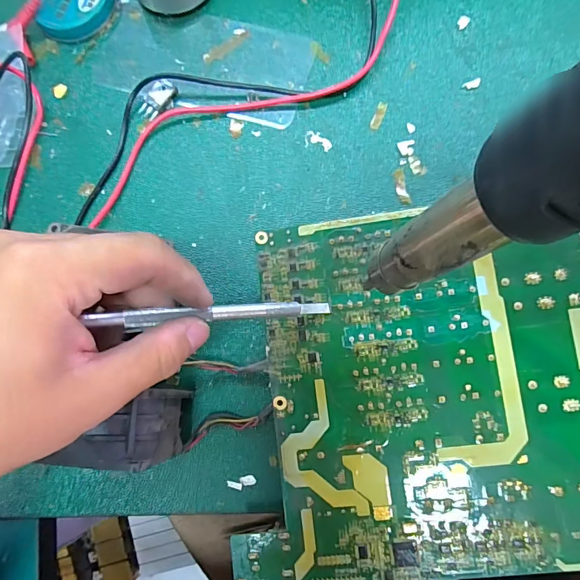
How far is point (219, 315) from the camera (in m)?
0.194
